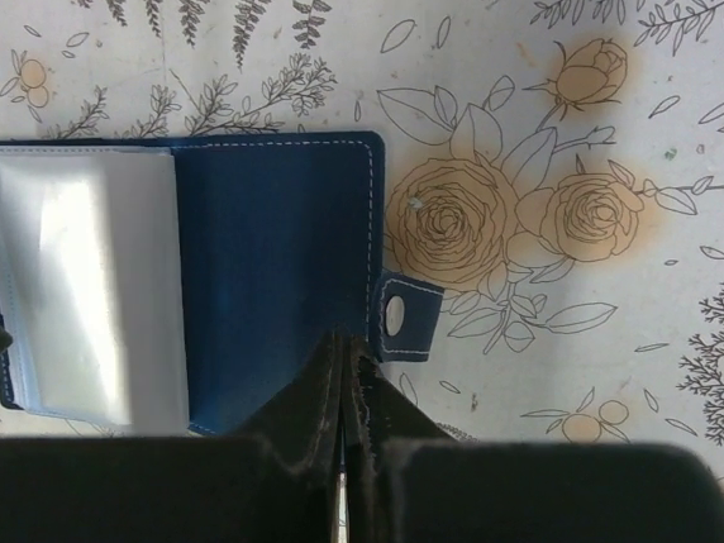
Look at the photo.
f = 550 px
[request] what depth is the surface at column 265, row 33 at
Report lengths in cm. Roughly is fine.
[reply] 17
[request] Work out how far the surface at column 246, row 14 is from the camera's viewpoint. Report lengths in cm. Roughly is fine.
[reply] 17
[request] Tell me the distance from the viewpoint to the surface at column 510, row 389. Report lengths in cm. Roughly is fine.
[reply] 18
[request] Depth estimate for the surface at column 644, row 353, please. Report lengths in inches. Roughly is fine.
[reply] 7
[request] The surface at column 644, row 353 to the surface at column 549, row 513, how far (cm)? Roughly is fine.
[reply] 15
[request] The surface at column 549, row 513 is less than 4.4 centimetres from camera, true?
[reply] Yes.
